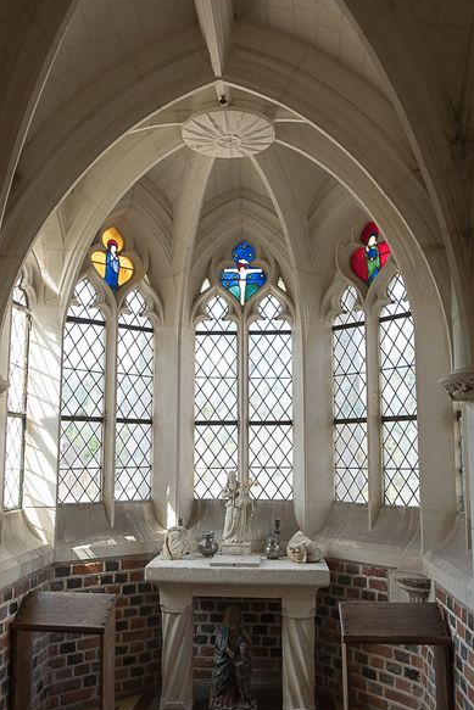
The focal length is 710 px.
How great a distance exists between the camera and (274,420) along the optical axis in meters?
7.93

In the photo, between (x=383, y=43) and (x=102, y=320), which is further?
(x=102, y=320)

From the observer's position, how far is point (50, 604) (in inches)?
222

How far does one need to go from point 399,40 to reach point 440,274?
5.30ft

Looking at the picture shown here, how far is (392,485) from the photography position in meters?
6.96

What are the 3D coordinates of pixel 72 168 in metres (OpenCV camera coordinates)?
(-1.27, -1.44, 5.55)

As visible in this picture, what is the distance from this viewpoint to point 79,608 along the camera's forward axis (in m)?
5.54

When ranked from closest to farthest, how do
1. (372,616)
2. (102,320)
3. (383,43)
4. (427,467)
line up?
(383,43) → (372,616) → (427,467) → (102,320)

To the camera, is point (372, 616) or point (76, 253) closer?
point (372, 616)

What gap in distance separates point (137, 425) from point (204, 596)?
6.88ft

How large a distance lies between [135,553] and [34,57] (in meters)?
4.66

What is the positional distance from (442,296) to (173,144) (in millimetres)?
3126

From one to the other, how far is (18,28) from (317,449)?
15.9 feet

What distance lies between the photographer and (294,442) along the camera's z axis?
7767 millimetres

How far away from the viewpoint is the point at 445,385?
4557 millimetres

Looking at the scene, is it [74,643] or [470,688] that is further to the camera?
[74,643]

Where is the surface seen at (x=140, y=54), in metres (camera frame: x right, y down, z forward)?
(-0.76, -2.37, 5.70)

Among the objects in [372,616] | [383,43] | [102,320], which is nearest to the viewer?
[383,43]

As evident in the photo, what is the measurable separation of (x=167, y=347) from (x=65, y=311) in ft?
4.54

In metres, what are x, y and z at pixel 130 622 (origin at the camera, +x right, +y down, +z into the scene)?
(-1.06, 2.69, 7.06)

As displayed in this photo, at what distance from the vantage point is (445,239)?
4.74 meters

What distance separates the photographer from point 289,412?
7.91 meters

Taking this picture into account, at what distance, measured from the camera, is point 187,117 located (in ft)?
20.9
